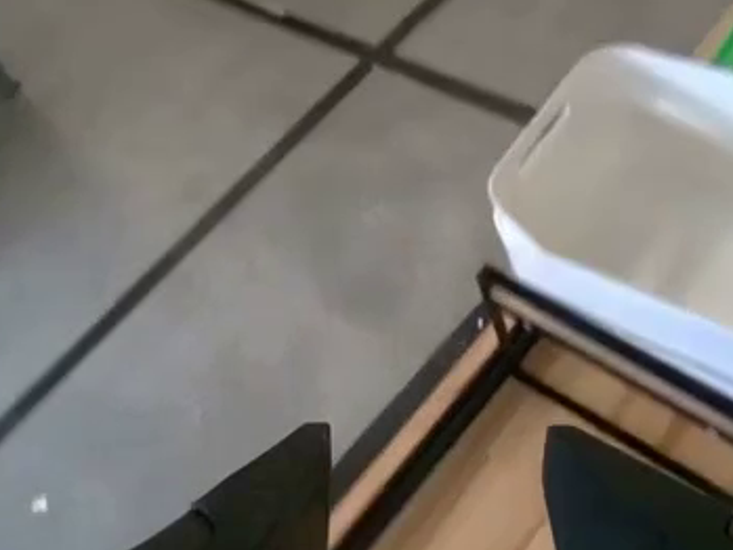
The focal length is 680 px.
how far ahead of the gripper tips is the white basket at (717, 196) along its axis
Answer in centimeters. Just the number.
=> 34.8
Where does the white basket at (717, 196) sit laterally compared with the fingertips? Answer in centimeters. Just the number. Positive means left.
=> -20.1
